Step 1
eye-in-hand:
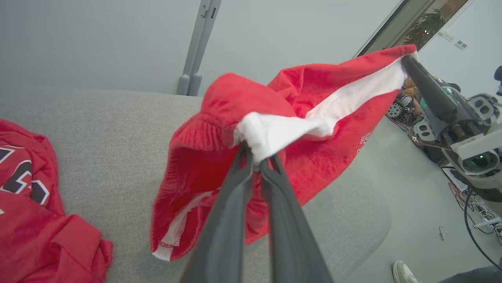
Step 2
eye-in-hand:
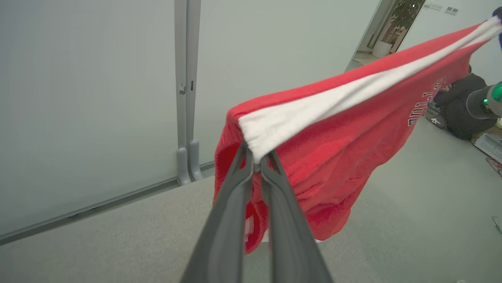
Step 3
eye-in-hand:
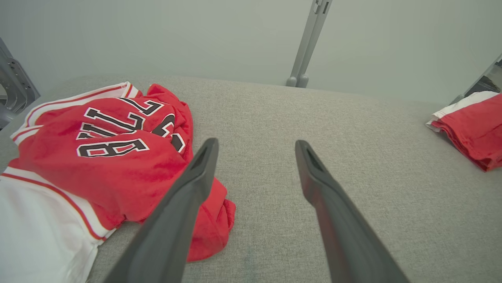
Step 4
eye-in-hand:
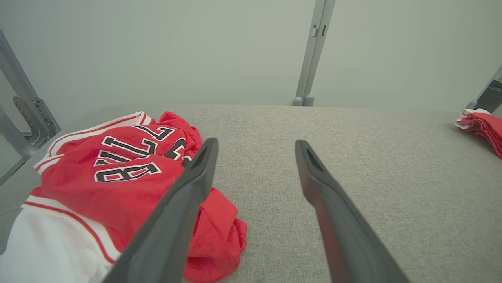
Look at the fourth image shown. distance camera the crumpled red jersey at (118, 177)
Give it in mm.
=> 202 mm
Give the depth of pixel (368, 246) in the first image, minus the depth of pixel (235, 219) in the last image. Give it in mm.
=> 254 mm
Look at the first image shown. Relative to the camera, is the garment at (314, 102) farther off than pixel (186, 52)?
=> no
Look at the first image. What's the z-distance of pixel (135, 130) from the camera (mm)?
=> 339 mm
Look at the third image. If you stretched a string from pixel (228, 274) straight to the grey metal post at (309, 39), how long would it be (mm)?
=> 702 mm
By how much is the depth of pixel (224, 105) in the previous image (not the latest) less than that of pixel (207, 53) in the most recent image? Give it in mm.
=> 295 mm
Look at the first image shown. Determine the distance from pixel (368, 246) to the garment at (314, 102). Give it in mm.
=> 439 mm
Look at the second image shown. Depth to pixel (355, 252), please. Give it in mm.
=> 419 mm
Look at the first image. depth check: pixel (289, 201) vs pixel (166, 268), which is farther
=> pixel (166, 268)
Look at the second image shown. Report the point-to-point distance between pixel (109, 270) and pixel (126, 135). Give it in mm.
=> 374 mm
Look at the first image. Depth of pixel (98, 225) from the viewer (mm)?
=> 228 mm
